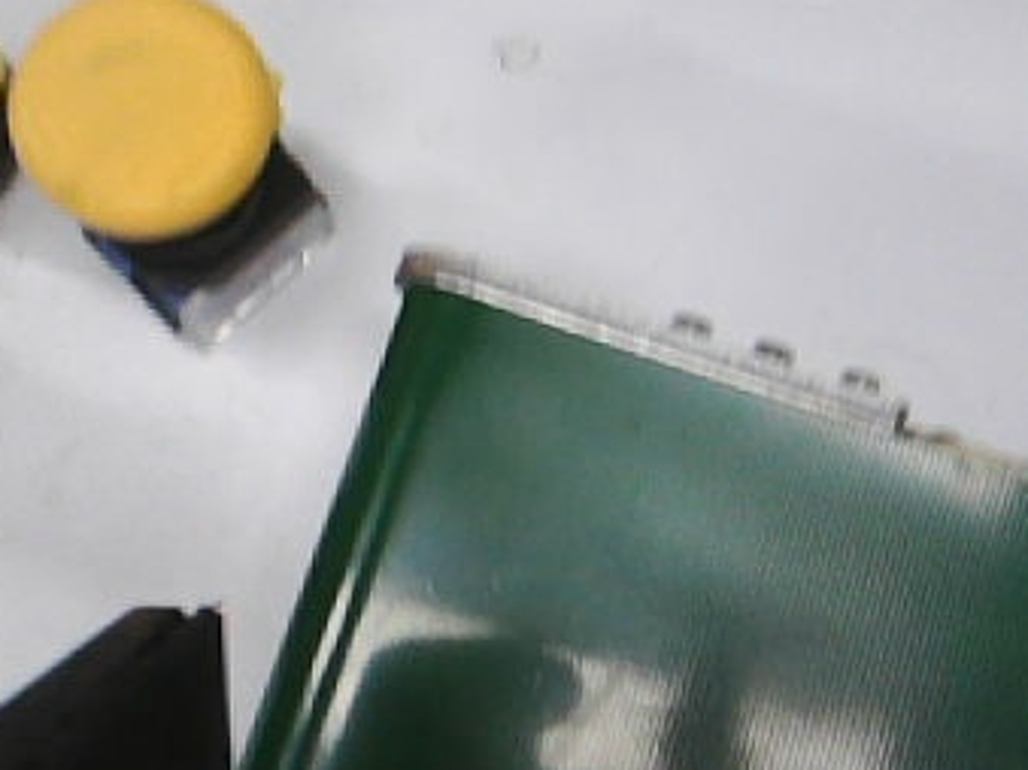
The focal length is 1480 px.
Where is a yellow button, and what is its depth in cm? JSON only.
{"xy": [144, 110], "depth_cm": 22.5}
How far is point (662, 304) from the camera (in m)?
0.302
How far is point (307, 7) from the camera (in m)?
0.308
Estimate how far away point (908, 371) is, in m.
0.303
